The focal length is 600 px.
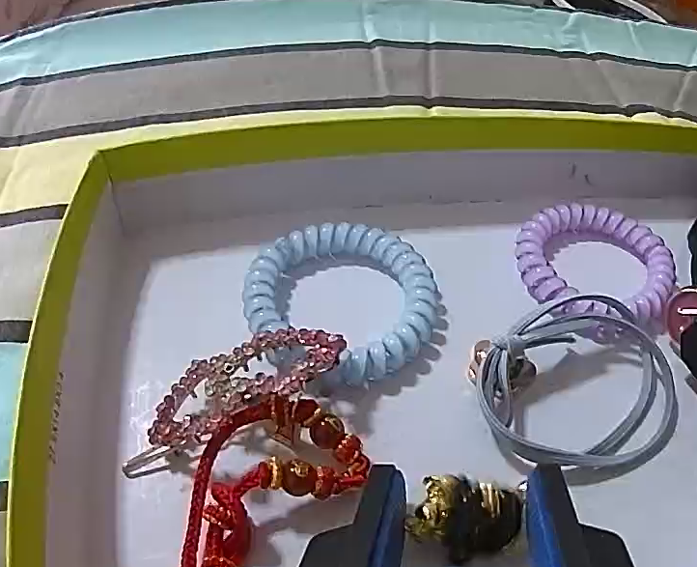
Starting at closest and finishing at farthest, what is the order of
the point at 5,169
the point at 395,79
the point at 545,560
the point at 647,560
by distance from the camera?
the point at 545,560 → the point at 647,560 → the point at 5,169 → the point at 395,79

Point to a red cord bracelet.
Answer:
(264,481)

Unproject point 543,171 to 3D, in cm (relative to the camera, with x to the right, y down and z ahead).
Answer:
(6.5, -3.9, 19.0)

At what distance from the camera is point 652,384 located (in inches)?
5.74

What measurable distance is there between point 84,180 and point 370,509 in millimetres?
119

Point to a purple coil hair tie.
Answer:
(593,256)

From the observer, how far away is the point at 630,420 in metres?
0.139

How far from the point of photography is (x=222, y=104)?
0.776 ft

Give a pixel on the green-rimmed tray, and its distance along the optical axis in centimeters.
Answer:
[36,424], 11.3 centimeters

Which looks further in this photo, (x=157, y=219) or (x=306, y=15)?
(x=306, y=15)

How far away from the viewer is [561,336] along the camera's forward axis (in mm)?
151

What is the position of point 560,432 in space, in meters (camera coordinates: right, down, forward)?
(0.053, 0.038, 0.140)

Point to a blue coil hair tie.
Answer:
(343, 304)

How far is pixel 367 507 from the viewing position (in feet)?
0.335

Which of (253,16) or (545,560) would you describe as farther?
(253,16)

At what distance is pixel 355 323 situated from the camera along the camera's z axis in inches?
6.37

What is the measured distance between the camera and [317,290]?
0.169 meters

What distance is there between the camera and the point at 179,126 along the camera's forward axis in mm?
227

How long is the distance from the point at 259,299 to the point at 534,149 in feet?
0.331

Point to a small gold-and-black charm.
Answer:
(466, 515)

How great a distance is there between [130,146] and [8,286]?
0.061 m

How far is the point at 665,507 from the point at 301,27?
263 mm
